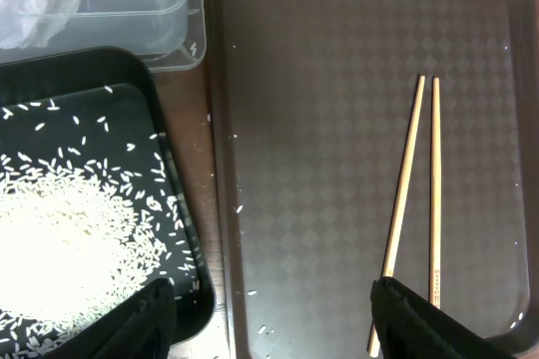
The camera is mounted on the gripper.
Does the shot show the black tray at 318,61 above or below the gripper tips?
above
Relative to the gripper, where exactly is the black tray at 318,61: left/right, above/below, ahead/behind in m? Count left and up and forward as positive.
-0.039, 0.043, 0.209
